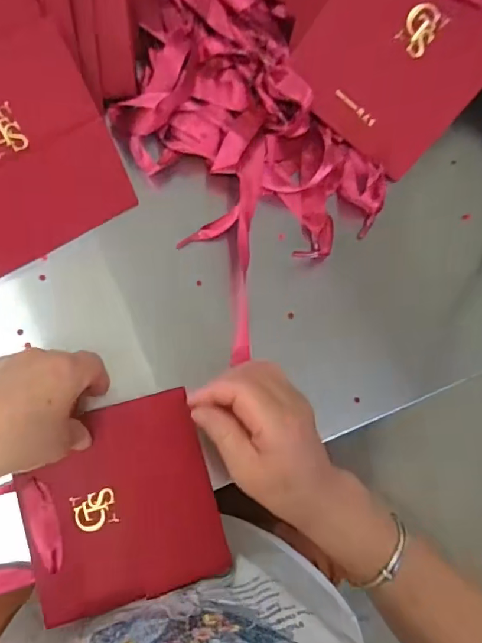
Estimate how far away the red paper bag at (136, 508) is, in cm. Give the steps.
Edges: (89, 412), (140, 601)
Physical size: about 14.4 cm
Size in the image = sqrt((140 - 89)^2 + (601 - 412)^2) = 196 px
Focal length: about 470 px
Distance = focal length * physical size / size in the image = 470 * 14.4 / 196 = 34.5 cm
